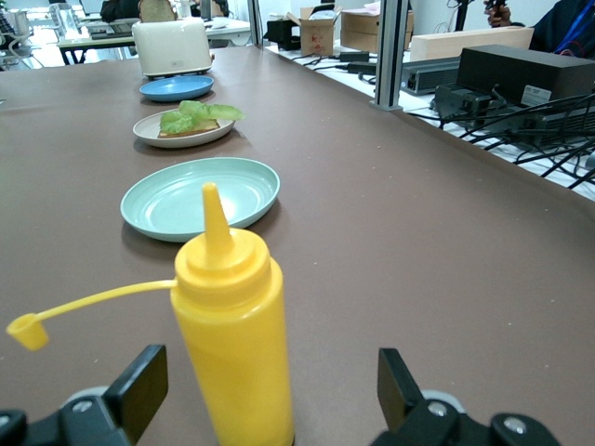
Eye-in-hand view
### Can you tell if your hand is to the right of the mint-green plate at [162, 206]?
Yes.

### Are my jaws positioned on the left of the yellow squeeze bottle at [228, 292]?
No.

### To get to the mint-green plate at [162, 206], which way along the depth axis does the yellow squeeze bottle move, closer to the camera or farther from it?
Farther.

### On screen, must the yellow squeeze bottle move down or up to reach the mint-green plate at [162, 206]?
Up.

